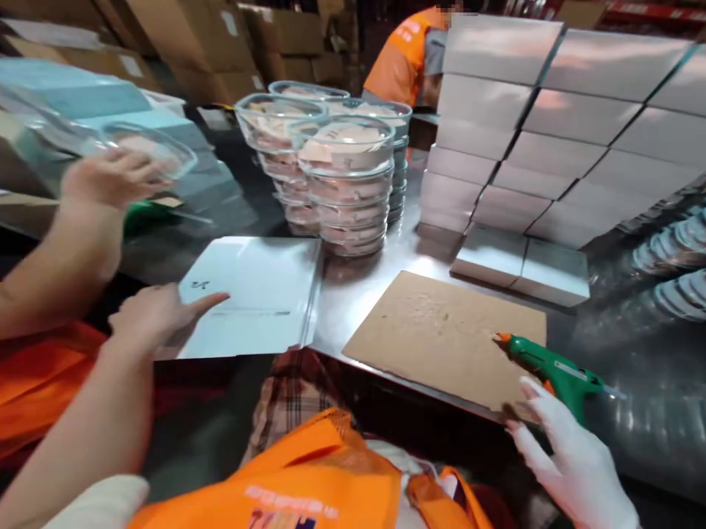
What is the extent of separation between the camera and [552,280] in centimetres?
38.6

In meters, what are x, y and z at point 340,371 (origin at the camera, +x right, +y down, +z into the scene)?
(-0.026, 0.339, 0.577)

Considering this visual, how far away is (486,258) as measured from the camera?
44.6cm

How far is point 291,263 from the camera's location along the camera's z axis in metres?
0.50

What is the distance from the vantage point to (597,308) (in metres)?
0.61

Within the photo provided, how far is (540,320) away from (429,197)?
1.454ft

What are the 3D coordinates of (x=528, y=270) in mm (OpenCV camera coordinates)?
(357, 16, 410)

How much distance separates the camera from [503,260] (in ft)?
1.43

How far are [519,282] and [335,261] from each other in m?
0.44

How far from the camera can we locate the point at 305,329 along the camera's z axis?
1.397ft

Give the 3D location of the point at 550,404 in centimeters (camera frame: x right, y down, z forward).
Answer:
(21.6, 20.9, 21.3)

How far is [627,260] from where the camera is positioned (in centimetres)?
51.7

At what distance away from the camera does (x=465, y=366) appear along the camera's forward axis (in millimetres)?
353

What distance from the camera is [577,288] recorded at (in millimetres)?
368

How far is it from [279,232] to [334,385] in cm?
51.5
